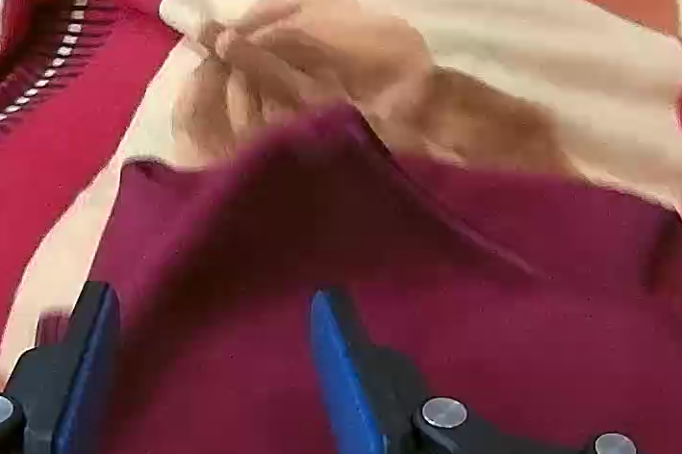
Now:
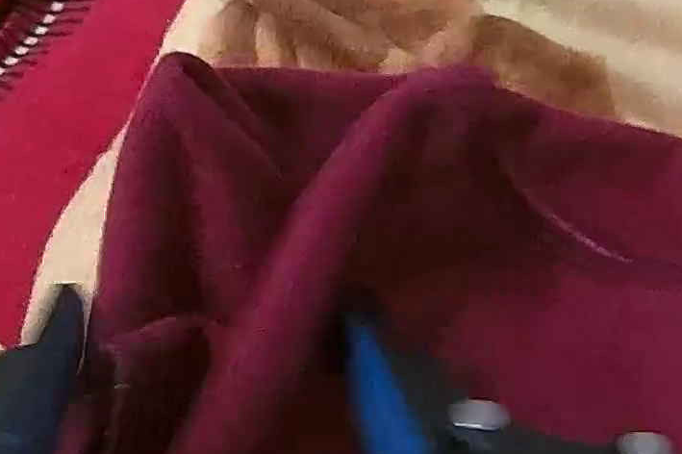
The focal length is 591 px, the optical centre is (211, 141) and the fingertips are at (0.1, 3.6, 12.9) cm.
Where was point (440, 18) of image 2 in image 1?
[395, 73]
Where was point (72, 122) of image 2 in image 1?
[62, 162]
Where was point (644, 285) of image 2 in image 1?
[587, 315]
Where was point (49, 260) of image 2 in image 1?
[27, 283]
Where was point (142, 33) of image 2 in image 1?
[130, 85]
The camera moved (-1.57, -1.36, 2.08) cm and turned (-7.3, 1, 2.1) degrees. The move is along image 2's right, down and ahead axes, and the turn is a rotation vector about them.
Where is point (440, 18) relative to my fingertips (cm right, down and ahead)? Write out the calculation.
In image 1: (395, 73)
Lens distortion: too large to triangulate
Estimated depth ≈ 19.9 cm
Right of the camera ≈ 8.3 cm
Down from the camera ≈ -4.4 cm
Offset = (right, down, depth) − fingertips = (8.3, -4.4, 19.9) − (0.1, 3.6, 12.9) = (8.2, -8.0, 7.0) cm
If I closed now, would that point be between the fingertips? no
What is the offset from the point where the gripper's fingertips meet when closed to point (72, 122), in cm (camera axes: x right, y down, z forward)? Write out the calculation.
In image 1: (62, 162)
Lens distortion: small
With the camera's turn undone = (62, 162) rotated by (7.3, -1, -2.1) degrees = (50, 92)
Parallax in y = 92 − 122 = -30 px
Pixels from centre = 92 − 141 = -49 px
Depth = (focal length × move down − pixels from centre × move ahead) / parallax = (591 × (-1.36) − (-49) × 2.08) / (-30) = (-803.76 − (-101.92)) / (-30) = -701.84 / (-30) = 23.4 cm
Right of the camera = (x − centre x) × depth / focal length = (72 − 211) × 23.4 / 591 = -5.5 cm
Down from the camera = (y − centre y) × depth / focal length = (122 − 141) × 23.4 / 591 = -0.8 cm
Offset = (right, down, depth) − fingertips = (-5.5, -0.8, 23.4) − (0.1, 3.6, 12.9) = (-5.6, -4.4, 10.5) cm
If I closed now, would that point be between the fingertips? no
